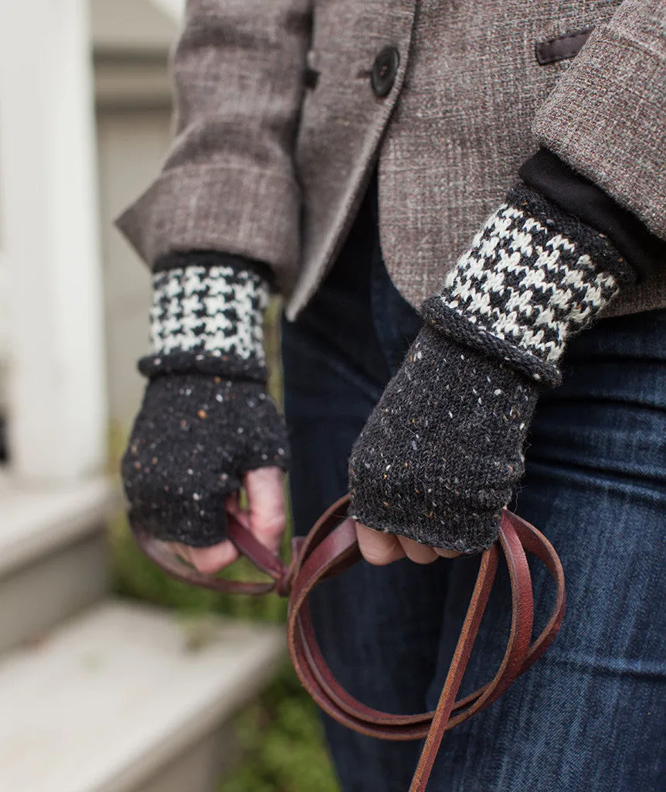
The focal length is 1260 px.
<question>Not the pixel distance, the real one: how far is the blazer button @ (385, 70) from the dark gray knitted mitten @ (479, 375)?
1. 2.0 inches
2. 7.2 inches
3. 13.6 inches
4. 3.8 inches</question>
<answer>2.</answer>
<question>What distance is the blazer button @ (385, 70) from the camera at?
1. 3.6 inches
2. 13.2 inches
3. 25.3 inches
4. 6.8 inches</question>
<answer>3.</answer>
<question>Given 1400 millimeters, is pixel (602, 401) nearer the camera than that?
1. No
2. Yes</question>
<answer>2.</answer>
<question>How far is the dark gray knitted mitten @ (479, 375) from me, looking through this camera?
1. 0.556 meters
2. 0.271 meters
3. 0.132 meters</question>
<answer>1.</answer>
